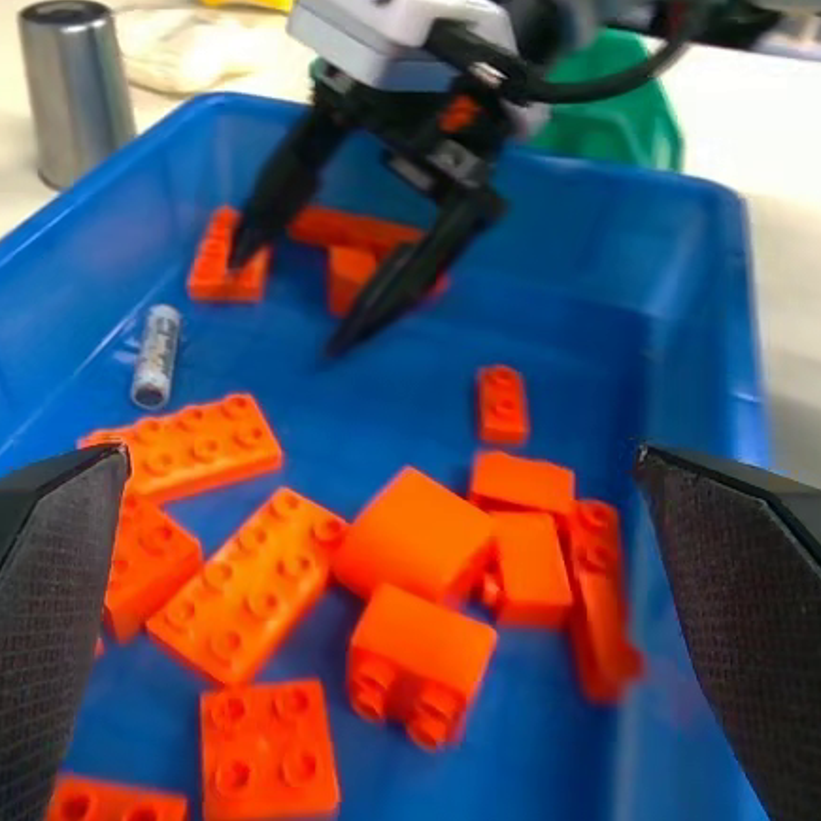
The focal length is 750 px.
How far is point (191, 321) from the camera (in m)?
0.303
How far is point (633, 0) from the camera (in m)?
0.242
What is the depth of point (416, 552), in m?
0.193
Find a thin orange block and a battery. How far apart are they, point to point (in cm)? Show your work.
Thin orange block: pixel (418, 653), depth ≈ 17.2 cm
Battery: pixel (161, 329), depth ≈ 27.9 cm
Difference across the image ≈ 11.9 cm
Depth difference = 27.9 − 17.2 = 10.7 cm
Distance = √(difference across the image² + depth difference²) = √(11.9² + 10.7²) = 16.0 cm
